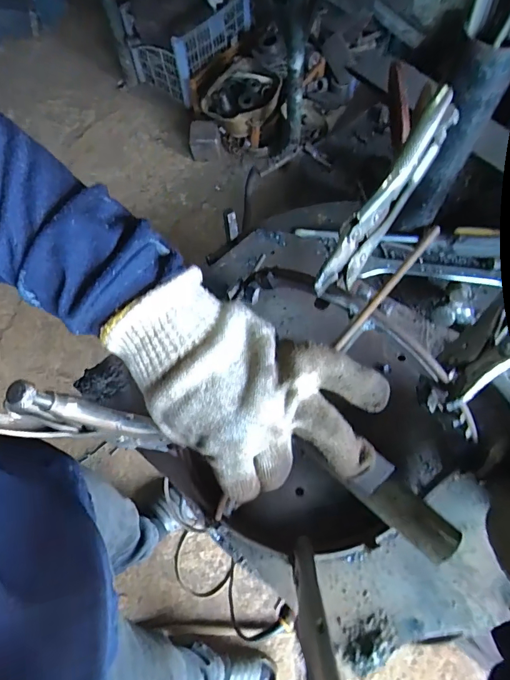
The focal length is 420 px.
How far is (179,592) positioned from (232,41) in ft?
6.42

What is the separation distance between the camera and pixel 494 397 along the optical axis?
39.1 centimetres

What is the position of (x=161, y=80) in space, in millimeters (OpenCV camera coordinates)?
(-384, -1063, 1708)

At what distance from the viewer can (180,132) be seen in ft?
5.41

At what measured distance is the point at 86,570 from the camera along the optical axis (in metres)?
0.29

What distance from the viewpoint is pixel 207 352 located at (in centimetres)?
23.4

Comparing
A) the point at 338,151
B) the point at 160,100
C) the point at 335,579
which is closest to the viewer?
the point at 335,579

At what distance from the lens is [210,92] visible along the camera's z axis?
1.57 m

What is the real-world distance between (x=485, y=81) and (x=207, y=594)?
1166 millimetres

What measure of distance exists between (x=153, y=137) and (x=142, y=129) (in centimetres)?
7.6

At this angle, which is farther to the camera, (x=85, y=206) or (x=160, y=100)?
(x=160, y=100)

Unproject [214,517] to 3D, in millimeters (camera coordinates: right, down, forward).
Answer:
(-33, 144, 336)

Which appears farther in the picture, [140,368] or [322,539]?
[322,539]

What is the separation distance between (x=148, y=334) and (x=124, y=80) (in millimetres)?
1935

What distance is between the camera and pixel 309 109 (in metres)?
1.58

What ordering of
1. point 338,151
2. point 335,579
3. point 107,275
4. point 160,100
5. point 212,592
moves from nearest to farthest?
point 107,275 < point 335,579 < point 338,151 < point 212,592 < point 160,100

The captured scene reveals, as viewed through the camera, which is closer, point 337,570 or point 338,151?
point 337,570

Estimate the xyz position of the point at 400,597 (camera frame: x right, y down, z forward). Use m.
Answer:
(0.114, 0.202, 0.326)

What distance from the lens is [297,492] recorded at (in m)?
0.36

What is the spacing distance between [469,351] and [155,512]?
3.199 feet

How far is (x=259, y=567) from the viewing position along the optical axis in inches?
13.32

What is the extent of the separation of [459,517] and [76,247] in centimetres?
35.6

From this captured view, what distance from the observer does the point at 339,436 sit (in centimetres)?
25.3
